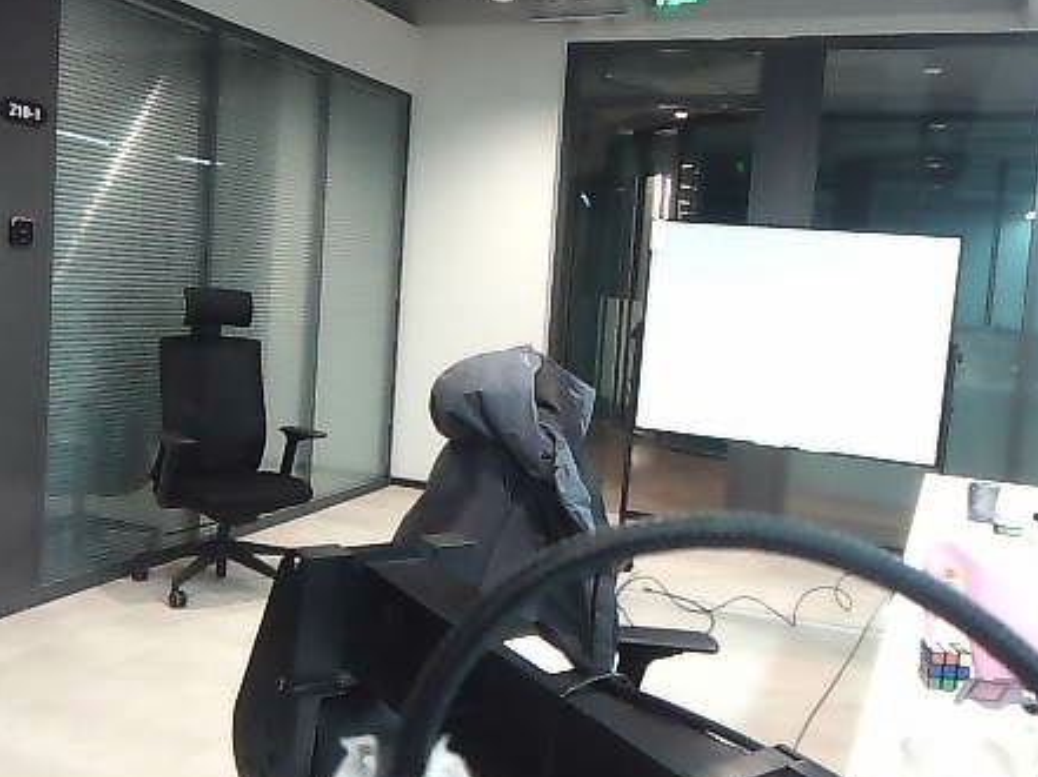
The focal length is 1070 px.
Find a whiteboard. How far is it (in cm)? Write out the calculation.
Pixel: (789, 337)
Edge pixels: (647, 325), (949, 352)
Size in the image = √((949 - 647)² + (352 - 325)²) = 303 px
True size ≈ 80.6 cm
Distance from the camera = focal length × true size / size in the image = 1070 × 80.6 / 303 = 284.6 cm
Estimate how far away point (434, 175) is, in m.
5.023
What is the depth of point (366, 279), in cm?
483.0
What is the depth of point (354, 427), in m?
4.783
